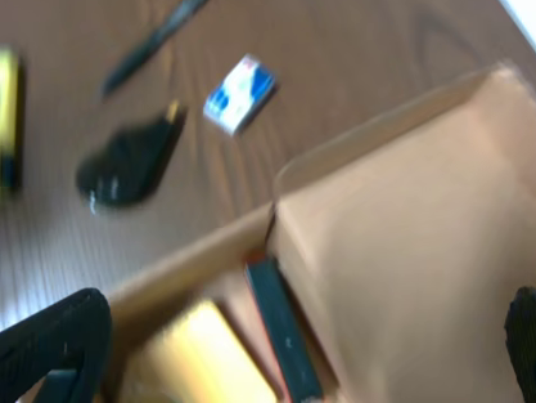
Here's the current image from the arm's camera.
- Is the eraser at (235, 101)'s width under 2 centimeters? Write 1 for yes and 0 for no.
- 0
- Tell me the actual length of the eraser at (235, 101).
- 6.0 centimeters
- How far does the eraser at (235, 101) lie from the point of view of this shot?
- 32.4 centimeters
